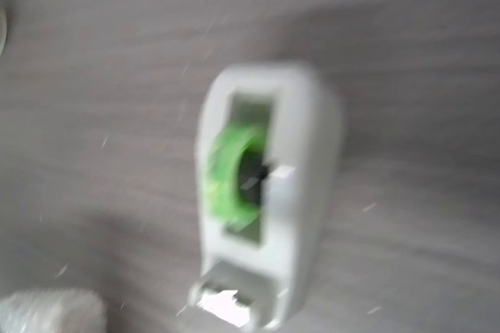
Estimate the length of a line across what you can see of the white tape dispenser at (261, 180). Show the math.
Real span ~ 11.3 cm
Opposite edges: (237, 327), (282, 62)
Apparent span = sqrt((282 - 237)**2 + (327 - 62)**2) = 269 px
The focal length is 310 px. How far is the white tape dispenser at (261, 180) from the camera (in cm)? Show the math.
Distance = focal length * real span / apparent span = 310 * 11.3 / 269 = 13.0 cm
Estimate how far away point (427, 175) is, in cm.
13.7
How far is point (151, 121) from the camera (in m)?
0.233
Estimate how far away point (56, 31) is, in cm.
30.7
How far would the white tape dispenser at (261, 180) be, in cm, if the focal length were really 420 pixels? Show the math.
Distance = focal length * real span / apparent span = 420 * 11.3 / 269 = 17.6 cm
